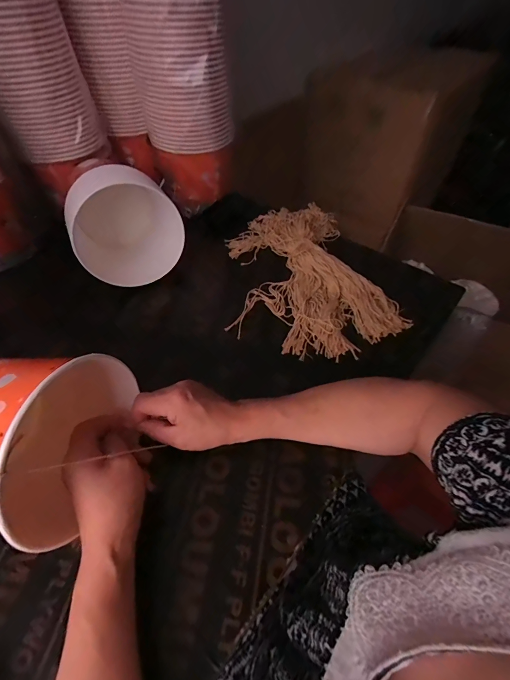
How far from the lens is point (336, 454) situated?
0.368m

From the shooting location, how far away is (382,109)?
2.691 feet

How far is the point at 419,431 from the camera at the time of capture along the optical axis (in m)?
0.322

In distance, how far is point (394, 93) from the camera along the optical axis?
0.756 meters

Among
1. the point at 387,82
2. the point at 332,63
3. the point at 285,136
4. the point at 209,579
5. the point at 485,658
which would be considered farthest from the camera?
the point at 285,136

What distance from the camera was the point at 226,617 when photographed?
27.8 cm

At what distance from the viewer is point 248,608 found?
11.11 inches

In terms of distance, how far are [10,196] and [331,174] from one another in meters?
1.054

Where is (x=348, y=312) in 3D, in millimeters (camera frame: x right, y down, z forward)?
(147, -43, 502)

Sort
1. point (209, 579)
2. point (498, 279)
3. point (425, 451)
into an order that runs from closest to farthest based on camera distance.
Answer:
1. point (209, 579)
2. point (425, 451)
3. point (498, 279)

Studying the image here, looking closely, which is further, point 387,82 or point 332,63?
point 332,63

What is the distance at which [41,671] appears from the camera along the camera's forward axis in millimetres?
255

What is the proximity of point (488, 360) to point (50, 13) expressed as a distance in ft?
3.334

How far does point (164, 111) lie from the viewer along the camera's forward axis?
0.550 metres

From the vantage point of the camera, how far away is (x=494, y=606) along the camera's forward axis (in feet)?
0.613

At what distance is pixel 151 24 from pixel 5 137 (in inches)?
11.45

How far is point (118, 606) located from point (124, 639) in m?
0.022

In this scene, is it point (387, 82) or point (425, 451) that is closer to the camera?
point (425, 451)

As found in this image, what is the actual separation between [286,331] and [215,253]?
0.336 meters

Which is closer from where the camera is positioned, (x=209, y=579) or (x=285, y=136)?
(x=209, y=579)

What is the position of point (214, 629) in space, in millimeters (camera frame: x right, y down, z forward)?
(-35, 249, 273)

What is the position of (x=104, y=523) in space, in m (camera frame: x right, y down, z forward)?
(-0.124, 0.150, 0.260)

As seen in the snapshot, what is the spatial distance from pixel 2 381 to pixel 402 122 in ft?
3.133
